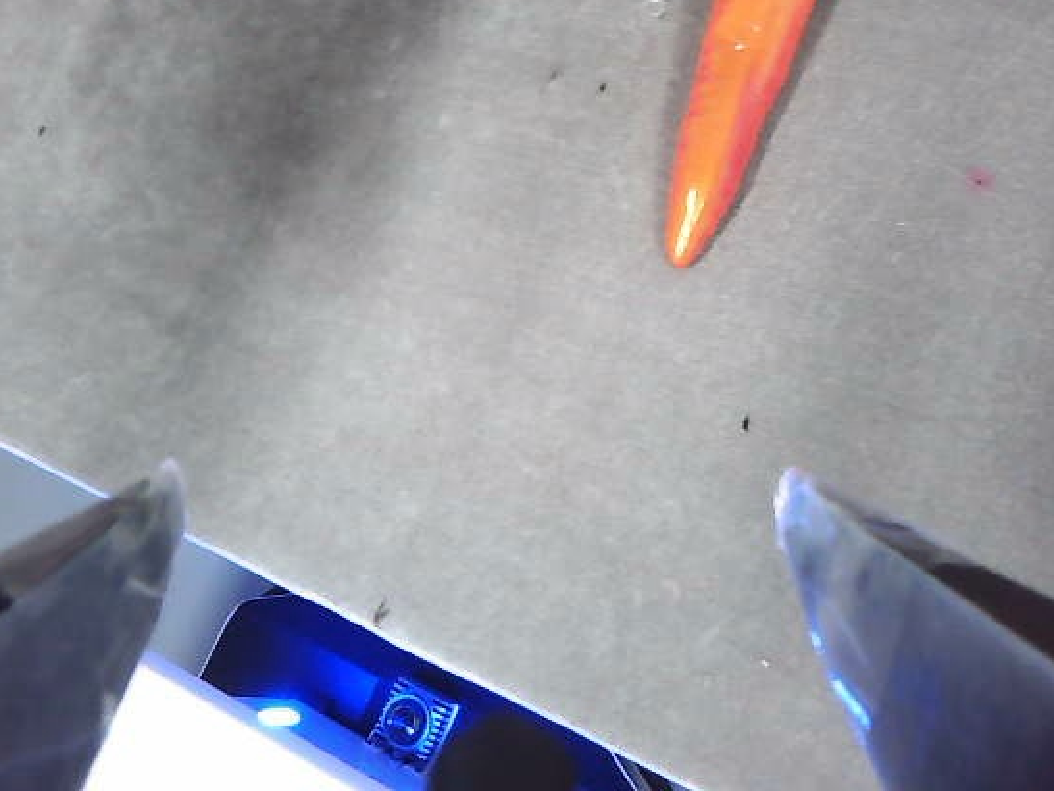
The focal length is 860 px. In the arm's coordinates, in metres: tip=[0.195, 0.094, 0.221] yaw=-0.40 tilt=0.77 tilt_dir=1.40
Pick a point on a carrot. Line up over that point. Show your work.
Carrot: at (733, 87)
Going straight down, the gripper lands at: (599, 599)
Offset right in the image ~ 0.063 m
Offset up in the image ~ 0.190 m
Image right, in the arm's axes = (cos(yaw), sin(yaw)) = (cos(-0.40), sin(-0.40)) = (0.921, -0.389)
Image up, in the arm's axes = (-sin(yaw), cos(yaw)) = (0.389, 0.921)
Move = offset right * image right + offset up * image up = 0.063 * (0.921, -0.389) + 0.190 * (0.389, 0.921) = (0.132, 0.150) m
New position = tip + move = (0.195, 0.094) + (0.132, 0.150) = (0.327, 0.244) m
Length of the move = sqrt(0.132**2 + 0.150**2) = 0.200 m
Lined up before the move (within 0.02 m)? 0.200 >= 0.02, so no
